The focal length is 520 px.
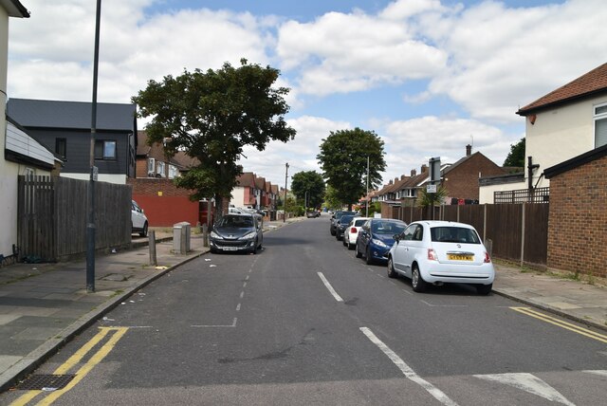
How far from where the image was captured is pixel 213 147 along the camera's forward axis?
80.3 ft

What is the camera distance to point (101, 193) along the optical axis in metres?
17.4

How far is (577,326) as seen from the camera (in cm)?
838

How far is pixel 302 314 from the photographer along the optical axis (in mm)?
8703

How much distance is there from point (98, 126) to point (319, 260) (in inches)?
927

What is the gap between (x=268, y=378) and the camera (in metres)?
5.32

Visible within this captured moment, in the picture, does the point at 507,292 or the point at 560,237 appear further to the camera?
the point at 560,237

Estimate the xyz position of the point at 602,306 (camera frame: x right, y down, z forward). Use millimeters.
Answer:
(5648, 1960, 9727)

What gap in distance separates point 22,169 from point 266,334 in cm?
1020

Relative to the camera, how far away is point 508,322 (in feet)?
27.9

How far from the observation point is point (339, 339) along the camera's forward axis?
7.05m

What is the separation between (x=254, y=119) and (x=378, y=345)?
20.6m

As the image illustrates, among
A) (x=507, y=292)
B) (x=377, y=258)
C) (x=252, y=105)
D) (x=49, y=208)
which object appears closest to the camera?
(x=507, y=292)

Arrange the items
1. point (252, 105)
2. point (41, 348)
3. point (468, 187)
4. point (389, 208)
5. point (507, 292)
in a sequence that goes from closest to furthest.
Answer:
point (41, 348) → point (507, 292) → point (252, 105) → point (389, 208) → point (468, 187)

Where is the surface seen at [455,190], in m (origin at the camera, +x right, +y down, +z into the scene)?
(17.31, -1.46, 58.59)

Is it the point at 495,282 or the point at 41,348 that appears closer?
the point at 41,348

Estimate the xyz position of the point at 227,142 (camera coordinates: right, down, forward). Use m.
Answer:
(-3.70, -2.92, 24.97)

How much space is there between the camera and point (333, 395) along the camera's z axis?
16.0 ft

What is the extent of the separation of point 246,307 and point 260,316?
822 mm

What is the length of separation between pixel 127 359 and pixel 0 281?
6.24m

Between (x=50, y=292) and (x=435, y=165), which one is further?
(x=435, y=165)

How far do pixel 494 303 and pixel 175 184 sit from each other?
19653 mm

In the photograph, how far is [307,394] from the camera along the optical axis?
4902 mm
